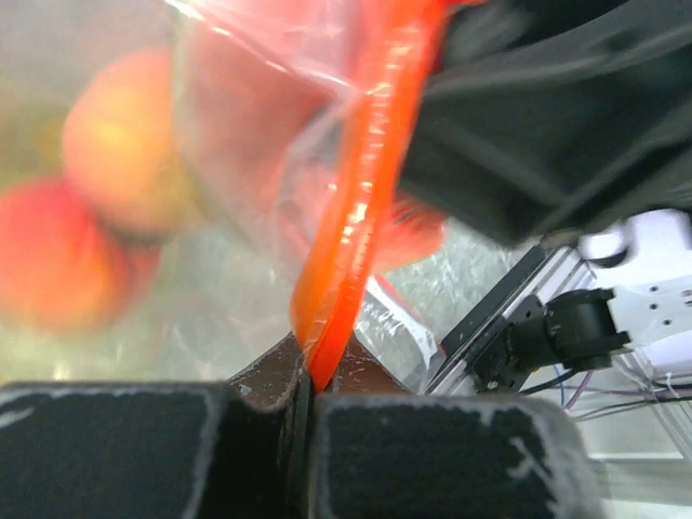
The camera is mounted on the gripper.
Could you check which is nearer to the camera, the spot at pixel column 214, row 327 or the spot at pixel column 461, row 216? The spot at pixel column 461, row 216.
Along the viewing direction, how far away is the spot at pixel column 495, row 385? 51.6 centimetres.
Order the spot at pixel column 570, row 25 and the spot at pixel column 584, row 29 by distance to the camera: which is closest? The spot at pixel column 584, row 29.
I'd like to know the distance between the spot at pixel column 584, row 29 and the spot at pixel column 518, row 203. 5.2 centimetres.
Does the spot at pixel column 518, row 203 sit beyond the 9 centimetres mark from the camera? Yes.
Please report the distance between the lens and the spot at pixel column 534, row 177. 12.4 centimetres.
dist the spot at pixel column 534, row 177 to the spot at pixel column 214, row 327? 32.1 centimetres.
